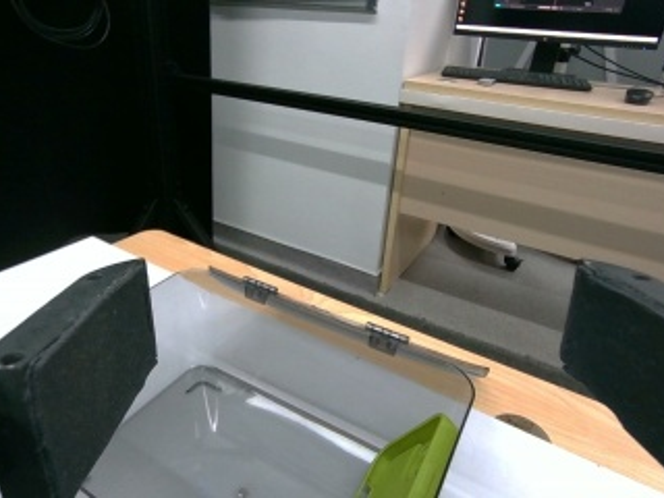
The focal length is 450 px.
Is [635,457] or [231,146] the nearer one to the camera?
[635,457]

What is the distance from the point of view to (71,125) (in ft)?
4.256

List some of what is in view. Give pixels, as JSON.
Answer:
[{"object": "flat lime-green plastic case", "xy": [409, 461]}]

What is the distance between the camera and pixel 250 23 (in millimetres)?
1452

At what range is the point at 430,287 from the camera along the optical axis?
1735 mm

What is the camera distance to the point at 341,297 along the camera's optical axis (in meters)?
1.625

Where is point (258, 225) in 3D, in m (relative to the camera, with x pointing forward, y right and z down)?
(1.795, -0.295, -0.095)

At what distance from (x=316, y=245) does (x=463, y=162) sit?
2.038 ft

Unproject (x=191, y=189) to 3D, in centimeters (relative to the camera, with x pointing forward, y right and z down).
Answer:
(156.3, -49.2, -20.7)

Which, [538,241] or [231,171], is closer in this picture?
[538,241]

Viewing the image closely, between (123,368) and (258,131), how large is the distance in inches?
64.04

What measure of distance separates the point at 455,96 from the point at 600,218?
1.643ft

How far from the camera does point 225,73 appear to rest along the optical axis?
5.146 feet

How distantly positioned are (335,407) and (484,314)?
1.361 metres

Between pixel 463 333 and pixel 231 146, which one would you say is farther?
pixel 231 146

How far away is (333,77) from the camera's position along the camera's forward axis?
1377 millimetres

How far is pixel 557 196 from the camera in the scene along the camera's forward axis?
1.233m

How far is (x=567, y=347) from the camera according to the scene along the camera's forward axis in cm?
9.5
